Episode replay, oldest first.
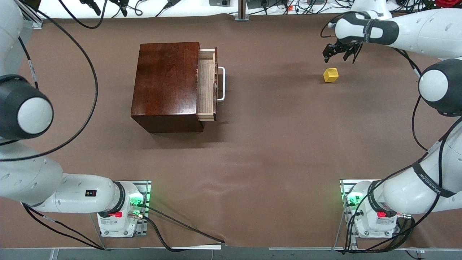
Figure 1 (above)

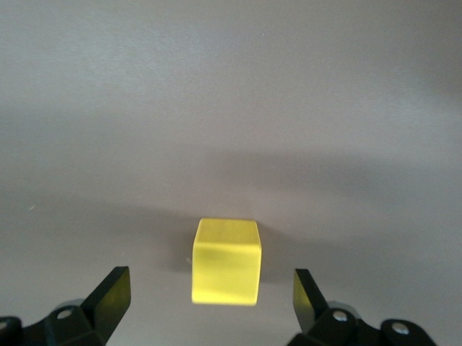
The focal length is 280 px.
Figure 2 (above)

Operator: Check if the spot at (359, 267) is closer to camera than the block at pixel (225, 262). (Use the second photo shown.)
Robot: no
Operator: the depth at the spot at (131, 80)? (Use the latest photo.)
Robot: 221 millimeters
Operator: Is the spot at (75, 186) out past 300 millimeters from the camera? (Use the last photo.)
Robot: no
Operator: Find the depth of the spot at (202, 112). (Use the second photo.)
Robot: 225 millimeters
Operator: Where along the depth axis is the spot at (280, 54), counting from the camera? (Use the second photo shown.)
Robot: 213 millimeters
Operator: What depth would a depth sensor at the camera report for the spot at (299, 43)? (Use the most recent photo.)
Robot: 211 millimeters
